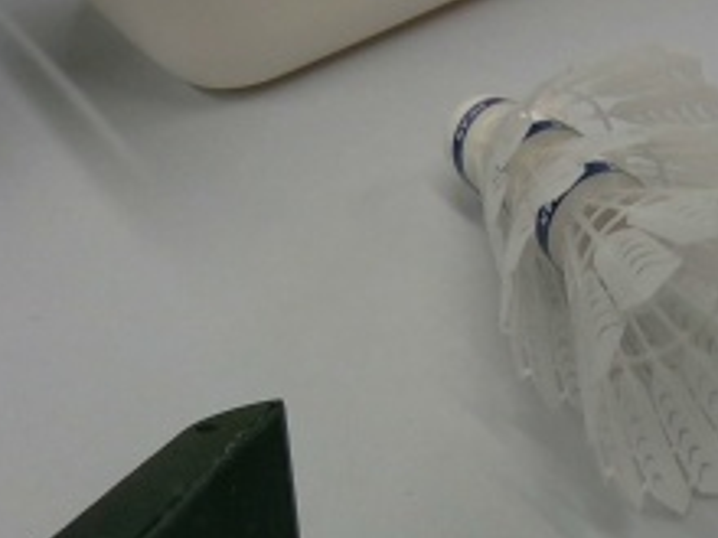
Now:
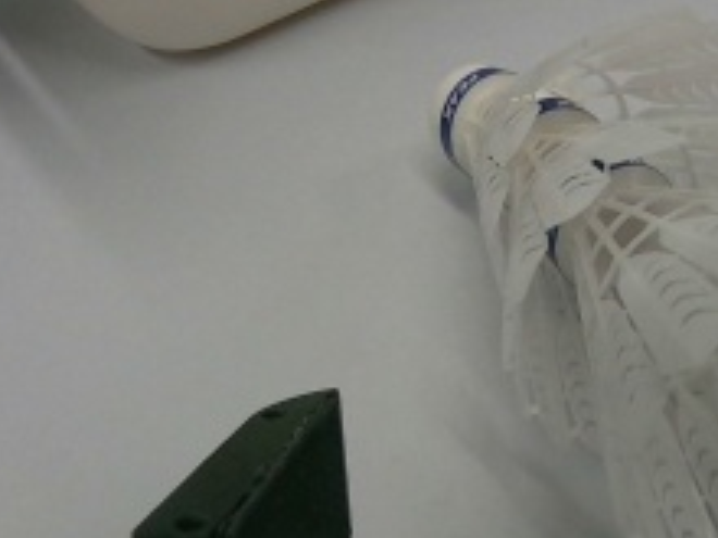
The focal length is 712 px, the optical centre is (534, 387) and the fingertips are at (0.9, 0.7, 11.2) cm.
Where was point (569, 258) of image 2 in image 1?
[559, 248]
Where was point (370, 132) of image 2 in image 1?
[393, 155]
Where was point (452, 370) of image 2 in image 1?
[459, 348]
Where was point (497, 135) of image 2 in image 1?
[501, 148]
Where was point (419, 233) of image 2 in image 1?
[433, 240]
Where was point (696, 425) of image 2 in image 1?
[668, 391]
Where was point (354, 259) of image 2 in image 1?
[375, 261]
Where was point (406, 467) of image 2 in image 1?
[416, 427]
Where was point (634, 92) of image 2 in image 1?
[619, 116]
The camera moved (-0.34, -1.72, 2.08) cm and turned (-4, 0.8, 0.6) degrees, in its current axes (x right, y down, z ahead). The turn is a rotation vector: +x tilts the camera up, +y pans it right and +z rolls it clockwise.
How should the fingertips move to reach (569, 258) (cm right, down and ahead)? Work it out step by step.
Match in image 1: (559, 248)
Lens distortion: small
Without the rotation = (559, 248) rotated by (4, -0.8, -0.6) degrees = (548, 195)
Disparity in y = 195 − 258 = -63 px
Pixels from centre = 195 − 387 = -192 px
Depth = (focal length × move down − pixels from centre × move ahead) ÷ disparity = (712 × (-1.72) − (-192) × 2.08) ÷ (-63) = (-1224.64 − (-399.36)) ÷ (-63) = -825.28 ÷ (-63) = 13.1 cm
Right of the camera = (x − centre x) × depth ÷ focal length = (569 − 534) × 13.1 ÷ 712 = 0.6 cm
Down from the camera = (y − centre y) × depth ÷ focal length = (258 − 387) × 13.1 ÷ 712 = -2.4 cm
From the fingertips = (right, down, depth) − fingertips = (0.6, -2.4, 13.1) − (0.9, 0.7, 11.2) = (-0.3, -3.1, 1.9) cm
Between the fingers? no
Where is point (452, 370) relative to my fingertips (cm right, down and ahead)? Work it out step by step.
Match in image 1: (459, 348)
Lens distortion: small
Without the rotation = (459, 348) rotated by (4, -0.8, -0.6) degrees = (448, 299)
Disparity in y = 299 − 370 = -71 px
Pixels from centre = 299 − 387 = -88 px
Depth = (focal length × move down − pixels from centre × move ahead) ÷ disparity = (712 × (-1.72) − (-88) × 2.08) ÷ (-71) = (-1224.64 − (-183.04)) ÷ (-71) = -1041.6 ÷ (-71) = 14.7 cm
Right of the camera = (x − centre x) × depth ÷ focal length = (452 − 534) × 14.7 ÷ 712 = -1.7 cm
Down from the camera = (y − centre y) × depth ÷ focal length = (370 − 387) × 14.7 ÷ 712 = -0.4 cm
From the fingertips = (right, down, depth) − fingertips = (-1.7, -0.4, 14.7) − (0.9, 0.7, 11.2) = (-2.6, -1.1, 3.5) cm
Between the fingers? no
